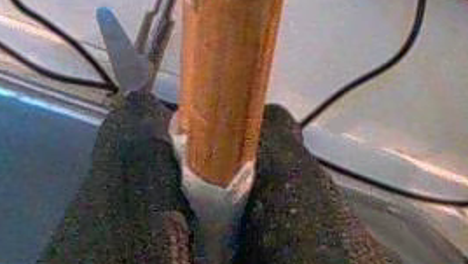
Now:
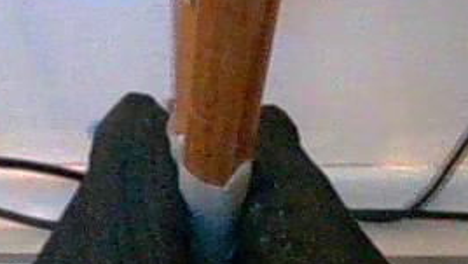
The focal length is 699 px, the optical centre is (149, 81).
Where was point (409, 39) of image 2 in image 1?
[313, 29]
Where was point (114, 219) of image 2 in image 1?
on the gripper
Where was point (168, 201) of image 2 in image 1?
on the gripper
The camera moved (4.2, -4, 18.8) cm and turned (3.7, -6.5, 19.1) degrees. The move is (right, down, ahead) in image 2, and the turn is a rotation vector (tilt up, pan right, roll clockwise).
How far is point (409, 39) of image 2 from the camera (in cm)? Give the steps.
In image 1: (313, 29)
Lens distortion: small
Corrected for the turn = (313, 29) rotated by (-3.7, 6.5, -19.1) degrees = (377, 7)
Disparity in x = 377 − 409 = -32 px
Pixels from centre = 377 − 149 = 228 px
Depth = (focal length × move right − pixels from centre × move ahead) / disparity = (699 × 4.2 − 228 × 18.8) / (-32) = (2935.8 − 4286.4) / (-32) = -1350.6 / (-32) = 42.2 cm
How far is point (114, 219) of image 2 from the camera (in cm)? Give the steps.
In image 1: it moves with the camera, so can't triangulate
Depth ≈ 7.0 cm
